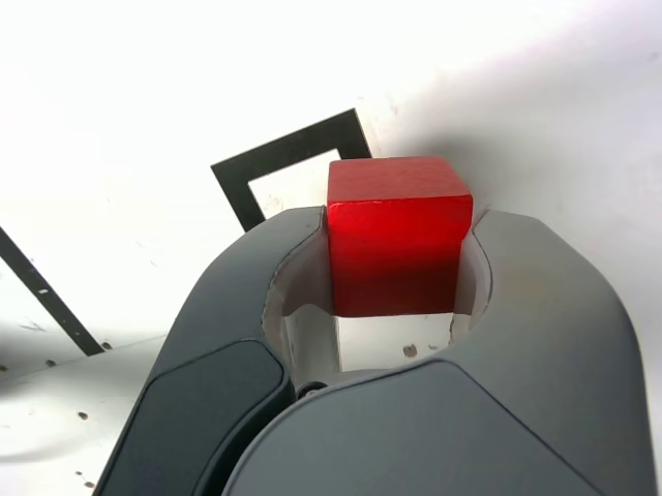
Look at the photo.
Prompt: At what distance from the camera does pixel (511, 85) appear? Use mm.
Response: About 219mm.

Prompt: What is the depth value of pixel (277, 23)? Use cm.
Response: About 21.5cm.

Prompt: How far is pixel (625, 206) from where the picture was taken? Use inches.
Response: About 9.6in.

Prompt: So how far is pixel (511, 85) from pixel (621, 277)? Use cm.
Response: About 15.2cm.

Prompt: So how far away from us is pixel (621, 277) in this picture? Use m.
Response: About 0.266m.

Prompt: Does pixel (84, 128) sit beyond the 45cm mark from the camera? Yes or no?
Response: No.

